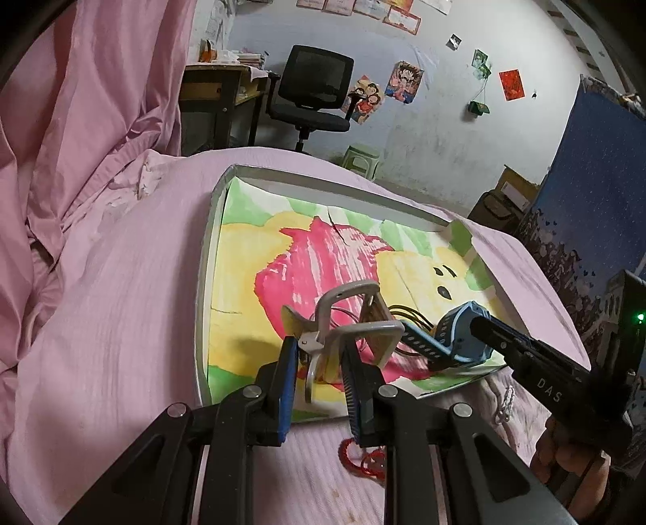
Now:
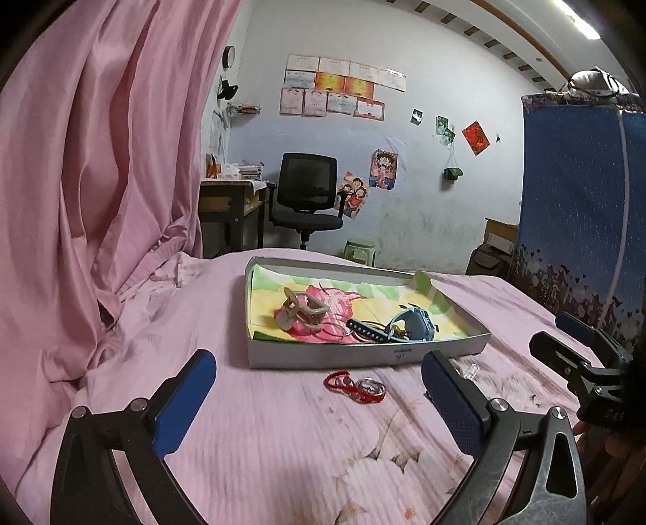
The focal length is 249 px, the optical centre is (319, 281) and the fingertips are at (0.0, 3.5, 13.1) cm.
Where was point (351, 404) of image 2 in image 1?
[382, 500]
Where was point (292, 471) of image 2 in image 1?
out of view
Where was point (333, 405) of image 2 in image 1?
[356, 505]
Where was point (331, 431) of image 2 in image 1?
out of view
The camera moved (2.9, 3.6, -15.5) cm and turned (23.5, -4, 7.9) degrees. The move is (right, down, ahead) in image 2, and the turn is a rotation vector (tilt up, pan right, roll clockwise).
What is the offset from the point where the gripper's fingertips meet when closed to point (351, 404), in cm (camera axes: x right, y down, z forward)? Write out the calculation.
In image 1: (382, 500)
Lens distortion: too large to triangulate
Depth ≈ 19.4 cm
Right of the camera ≈ 2.8 cm
Down from the camera ≈ 10.5 cm
Offset = (right, down, depth) - fingertips = (2.8, 10.5, 19.4) - (0.0, 3.5, 13.1) = (2.8, 7.0, 6.3) cm
Between the fingers? no
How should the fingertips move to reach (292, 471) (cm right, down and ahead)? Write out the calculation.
In image 1: out of view, so can't triangulate
Depth ≈ 11.9 cm
Right of the camera ≈ -1.6 cm
Down from the camera ≈ 11.6 cm
Offset = (right, down, depth) - fingertips = (-1.6, 11.6, 11.9) - (0.0, 3.5, 13.1) = (-1.6, 8.1, -1.2) cm
Between the fingers? no
